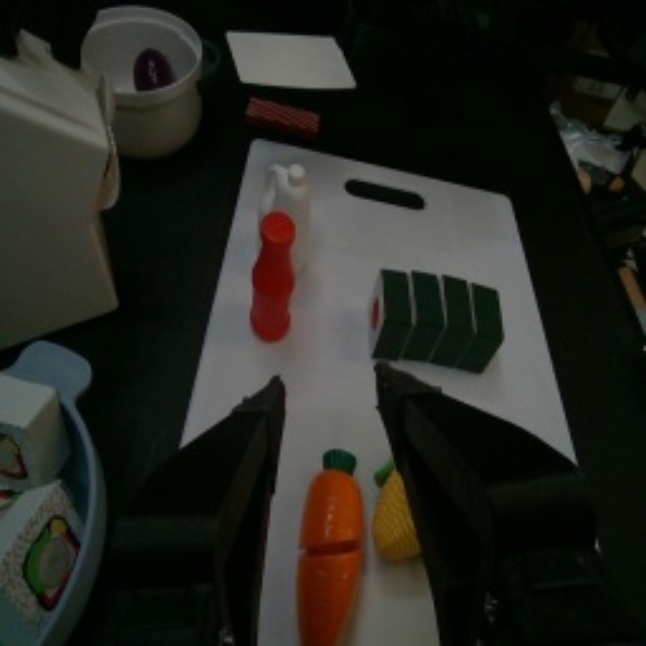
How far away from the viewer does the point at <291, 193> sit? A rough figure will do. It's 29cm away.
